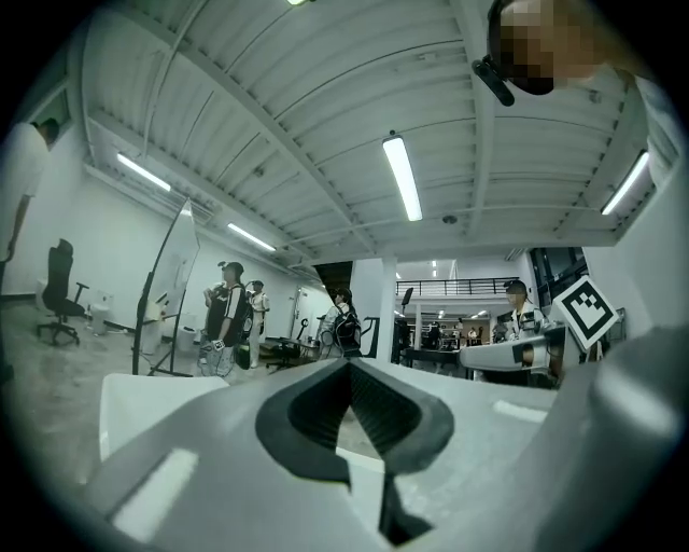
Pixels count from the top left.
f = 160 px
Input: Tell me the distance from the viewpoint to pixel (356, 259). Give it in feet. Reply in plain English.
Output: Close to 12.0 ft.
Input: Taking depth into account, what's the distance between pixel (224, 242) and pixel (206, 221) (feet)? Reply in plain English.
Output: ~2.2 ft
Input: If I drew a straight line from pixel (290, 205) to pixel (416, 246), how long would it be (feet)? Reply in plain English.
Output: Around 7.9 ft.
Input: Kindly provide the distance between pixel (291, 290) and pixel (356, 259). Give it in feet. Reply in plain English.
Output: Approximately 8.0 ft.
